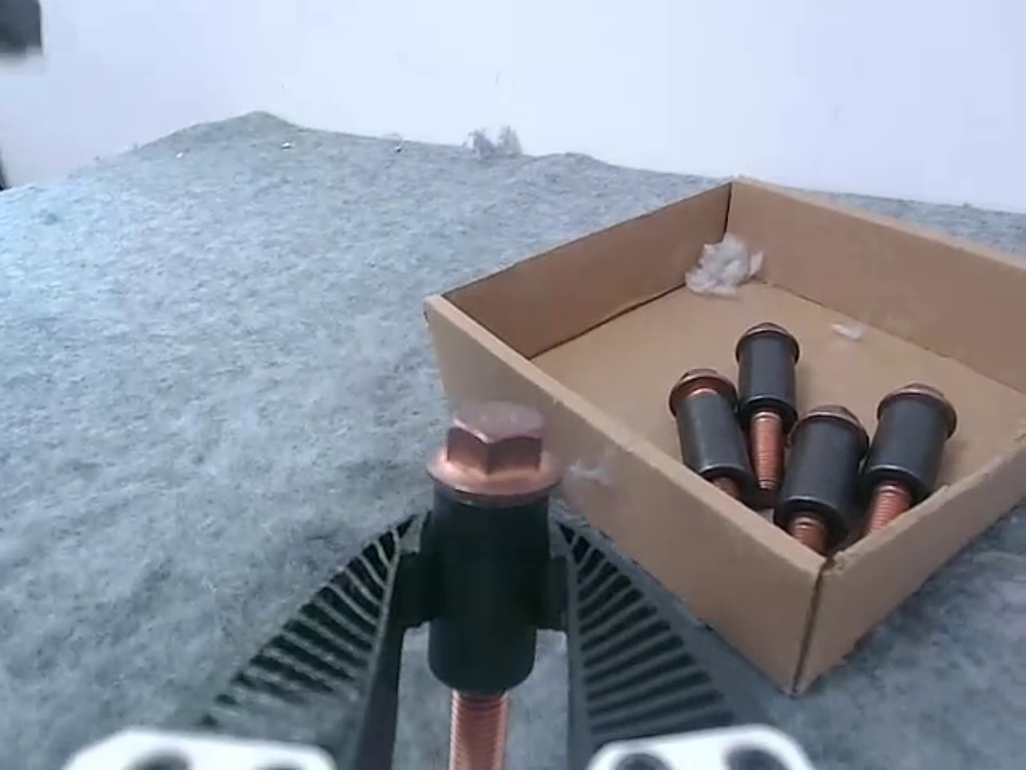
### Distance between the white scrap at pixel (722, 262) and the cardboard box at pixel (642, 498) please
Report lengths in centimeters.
About 16.2 cm.

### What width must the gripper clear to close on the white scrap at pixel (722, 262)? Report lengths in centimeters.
About 2.1 cm.

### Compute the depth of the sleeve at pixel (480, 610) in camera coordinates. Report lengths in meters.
About 0.112 m.

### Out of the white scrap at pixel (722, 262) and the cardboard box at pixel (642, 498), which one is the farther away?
The white scrap.

